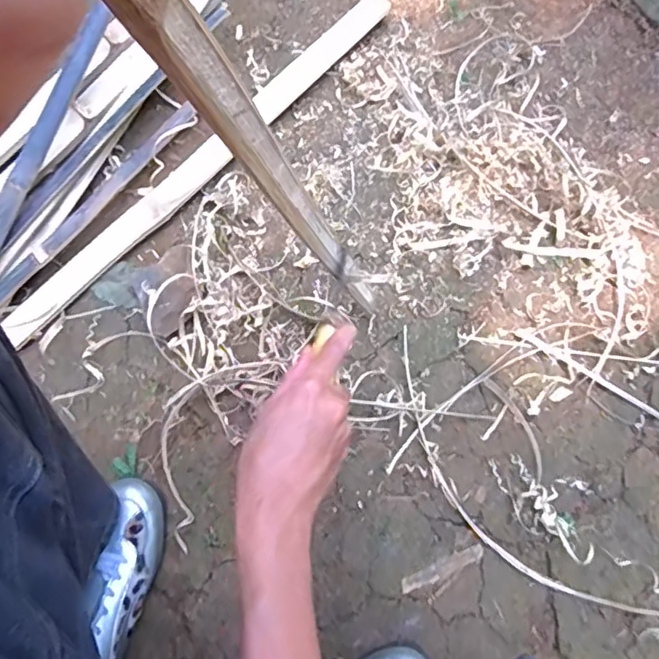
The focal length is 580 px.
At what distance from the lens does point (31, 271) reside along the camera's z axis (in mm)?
692

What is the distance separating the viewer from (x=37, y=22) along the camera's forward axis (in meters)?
0.107

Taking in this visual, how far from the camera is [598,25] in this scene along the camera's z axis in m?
0.707

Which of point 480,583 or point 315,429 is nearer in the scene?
point 315,429

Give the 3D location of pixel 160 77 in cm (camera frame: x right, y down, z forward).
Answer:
(-21.5, -32.1, 70.5)

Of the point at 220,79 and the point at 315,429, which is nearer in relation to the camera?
the point at 220,79

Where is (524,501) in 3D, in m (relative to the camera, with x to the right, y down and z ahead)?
(0.204, 0.176, 0.628)

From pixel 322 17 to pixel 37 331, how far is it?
54.7 cm

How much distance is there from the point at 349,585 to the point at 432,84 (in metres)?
0.592

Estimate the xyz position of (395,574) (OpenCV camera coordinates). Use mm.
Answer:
(68, 247, 630)

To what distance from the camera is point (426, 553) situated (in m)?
0.632

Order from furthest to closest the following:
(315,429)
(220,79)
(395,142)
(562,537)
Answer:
(395,142), (562,537), (315,429), (220,79)

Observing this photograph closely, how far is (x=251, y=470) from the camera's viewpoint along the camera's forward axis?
40.6cm

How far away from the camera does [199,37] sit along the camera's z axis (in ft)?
0.621

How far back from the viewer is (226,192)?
0.708 m

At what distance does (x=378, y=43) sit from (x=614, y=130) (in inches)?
12.73

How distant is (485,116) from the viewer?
0.683m

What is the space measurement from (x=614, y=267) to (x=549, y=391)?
16.1 cm

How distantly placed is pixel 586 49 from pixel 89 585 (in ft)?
2.713

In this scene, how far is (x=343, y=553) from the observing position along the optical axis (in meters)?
0.639

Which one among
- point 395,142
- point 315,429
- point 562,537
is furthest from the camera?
point 395,142

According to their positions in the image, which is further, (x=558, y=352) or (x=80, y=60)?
(x=80, y=60)

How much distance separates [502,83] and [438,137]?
11.6 centimetres
